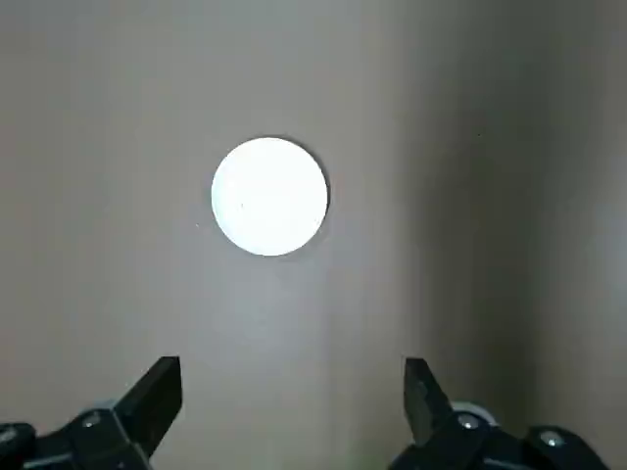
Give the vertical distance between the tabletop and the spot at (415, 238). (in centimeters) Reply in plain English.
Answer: Relative to the tabletop, the height of the spot at (415, 238) is 0.0 centimetres.
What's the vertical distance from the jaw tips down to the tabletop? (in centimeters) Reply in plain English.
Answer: To bring its tips level with the tabletop, the hand must descend 46.4 centimetres.
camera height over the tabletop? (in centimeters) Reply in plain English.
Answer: The lens's height over the tabletop is 61.2 centimetres.
